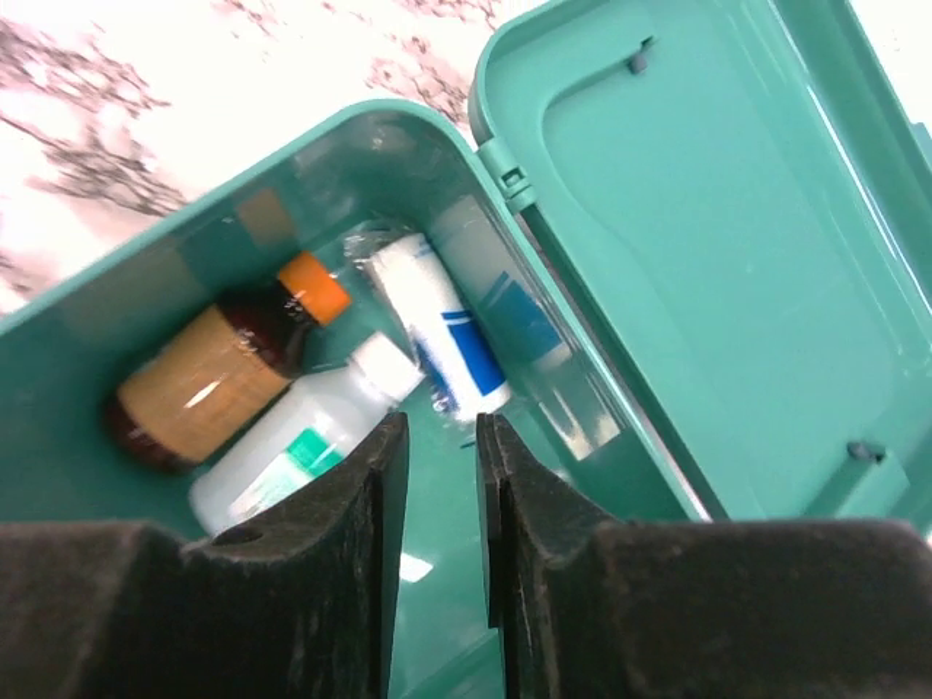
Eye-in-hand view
Before I do anything, I need to know how wide the brown bottle near (172, 414) is. Measure in centimeters. Roughly is fine.
4 centimeters
What's the overall length of the orange cap near (306, 277)? Measure in centimeters. Roughly is fine.
3 centimeters
With the gripper opened to 3 centimeters, will the orange cap near (306, 277) fit between the fingers? (yes/no)
yes
Report the depth value at the white bottle near (328, 411). Measure in centimeters. Roughly is fine.
22 centimeters
From the camera, how far is the brown bottle near (172, 414)? Measure in centimeters. Roughly is fine.
21 centimeters
dist the orange cap near (306, 277) to the white bottle near (328, 411)? Measure in centimeters. Roughly is fine.
5 centimeters
Let me know the length of the brown bottle near (172, 414). Measure in centimeters. Roughly is fine.
10 centimeters
i need the depth for the orange cap near (306, 277)
Measure in centimeters. Roughly is fine.
22 centimeters
